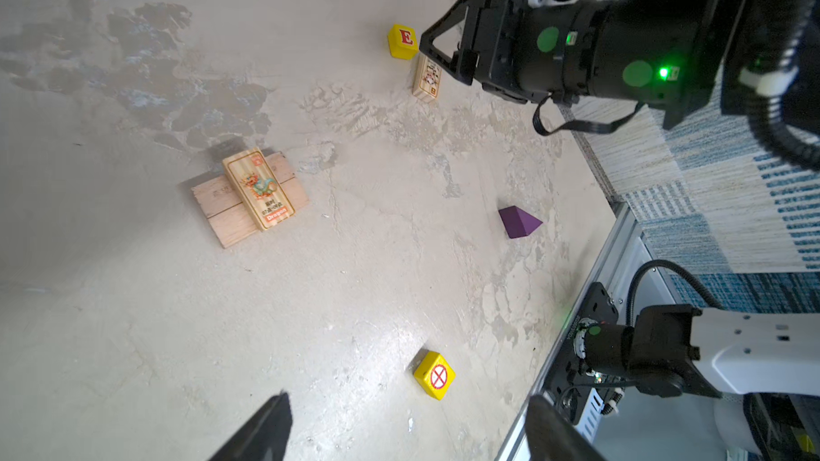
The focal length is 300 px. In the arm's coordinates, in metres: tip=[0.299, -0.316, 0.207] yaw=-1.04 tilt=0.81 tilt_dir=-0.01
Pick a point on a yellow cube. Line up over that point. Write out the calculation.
Yellow cube: at (433, 373)
Going straight down, the gripper lands at: (296, 316)
Gap right in the image ≈ 0.128 m
Gap up in the image ≈ -0.056 m
Image right, in the arm's axes = (cos(yaw), sin(yaw)) = (cos(-1.04), sin(-1.04)) = (0.506, -0.862)
Image up, in the arm's axes = (-sin(yaw), cos(yaw)) = (0.862, 0.506)
Move = gap right × image right + gap up × image up = 0.128 × (0.506, -0.862) + (-0.056) × (0.862, 0.506) = (0.016, -0.139) m
New position = tip + move = (0.299, -0.316) + (0.016, -0.139) = (0.315, -0.455) m
Length of the move = √(0.016² + (-0.139)²) = 0.140 m
Lined up before moving (within 0.02 m)? 0.140 ≥ 0.02, so no
